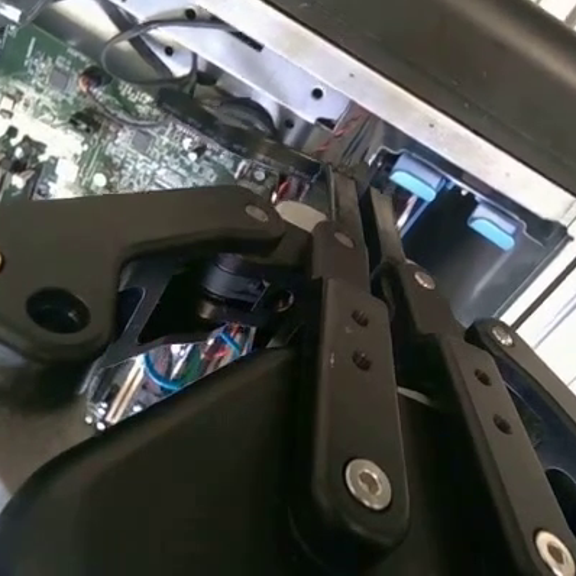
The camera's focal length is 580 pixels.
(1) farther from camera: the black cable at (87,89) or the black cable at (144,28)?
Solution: black cable at (87,89)
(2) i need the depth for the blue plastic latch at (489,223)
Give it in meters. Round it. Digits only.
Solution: 0.19
